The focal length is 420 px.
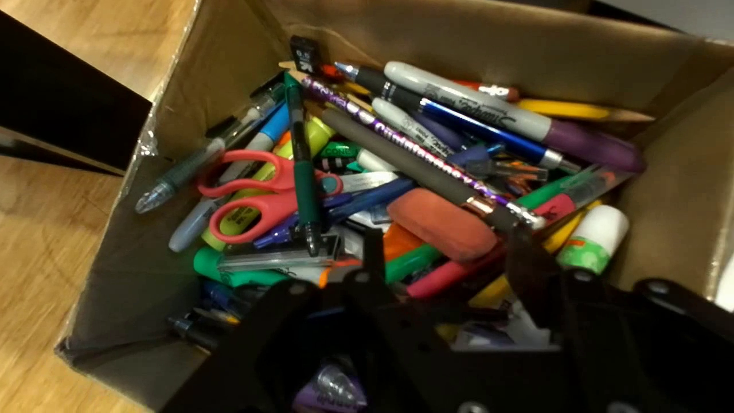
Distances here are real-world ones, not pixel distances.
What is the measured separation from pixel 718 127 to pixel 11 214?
122.5 cm

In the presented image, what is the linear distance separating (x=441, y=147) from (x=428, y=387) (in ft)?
0.54

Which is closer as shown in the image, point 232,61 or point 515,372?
point 515,372

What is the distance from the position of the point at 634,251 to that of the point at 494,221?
65mm

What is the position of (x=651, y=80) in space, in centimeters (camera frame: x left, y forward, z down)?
(-11.2, 16.8, -5.1)

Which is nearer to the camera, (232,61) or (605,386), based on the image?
(605,386)

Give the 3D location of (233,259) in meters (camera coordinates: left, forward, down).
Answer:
(0.076, 0.233, 0.028)

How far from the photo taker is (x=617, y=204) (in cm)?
22.1

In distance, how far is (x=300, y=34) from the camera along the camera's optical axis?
0.23m

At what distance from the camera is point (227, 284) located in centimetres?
24.3

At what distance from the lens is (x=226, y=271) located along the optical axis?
0.23 meters

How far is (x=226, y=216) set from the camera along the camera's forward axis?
23.6 centimetres

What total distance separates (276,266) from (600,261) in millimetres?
161

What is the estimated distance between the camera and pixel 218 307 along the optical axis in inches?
9.84

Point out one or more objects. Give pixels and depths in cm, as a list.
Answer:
- eraser [441, 223]: 19.5 cm
- cardboard box [120, 270]: 20.7 cm

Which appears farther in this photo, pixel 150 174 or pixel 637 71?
pixel 150 174

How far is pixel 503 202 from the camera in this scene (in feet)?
0.63

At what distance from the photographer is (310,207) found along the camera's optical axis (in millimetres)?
213
